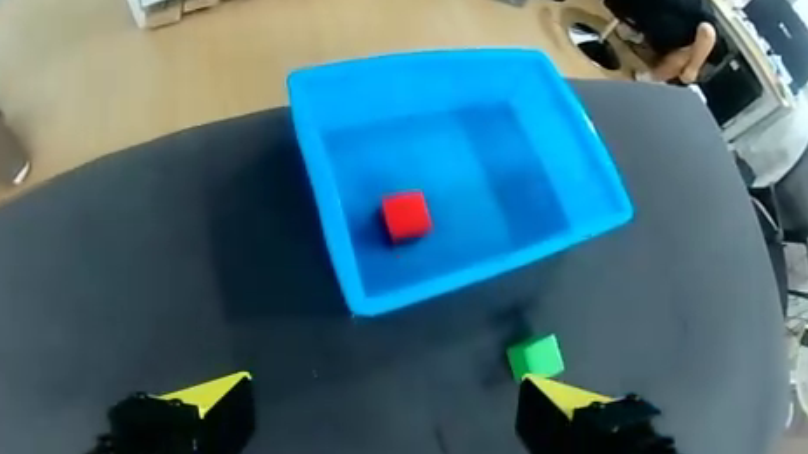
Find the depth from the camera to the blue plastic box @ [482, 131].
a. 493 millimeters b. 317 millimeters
b

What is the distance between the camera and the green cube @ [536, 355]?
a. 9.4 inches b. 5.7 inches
a

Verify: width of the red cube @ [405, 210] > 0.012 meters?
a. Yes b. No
a

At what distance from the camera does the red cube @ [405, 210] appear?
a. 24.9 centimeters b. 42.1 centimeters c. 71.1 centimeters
a

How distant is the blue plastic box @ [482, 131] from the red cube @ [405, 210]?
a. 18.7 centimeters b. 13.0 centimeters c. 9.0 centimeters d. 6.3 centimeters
b

